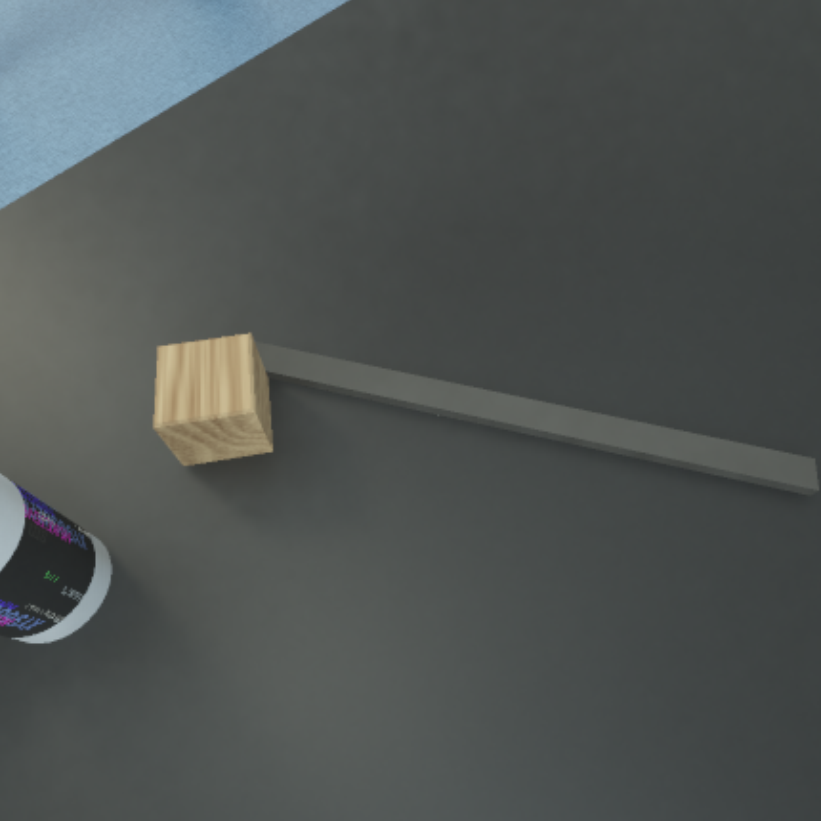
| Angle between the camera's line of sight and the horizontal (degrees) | 61 |
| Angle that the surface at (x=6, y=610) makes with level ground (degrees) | 90 |
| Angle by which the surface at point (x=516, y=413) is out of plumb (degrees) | 89 |
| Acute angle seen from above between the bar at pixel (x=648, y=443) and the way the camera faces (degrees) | 77 |
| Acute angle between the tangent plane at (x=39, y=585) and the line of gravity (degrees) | 0 |
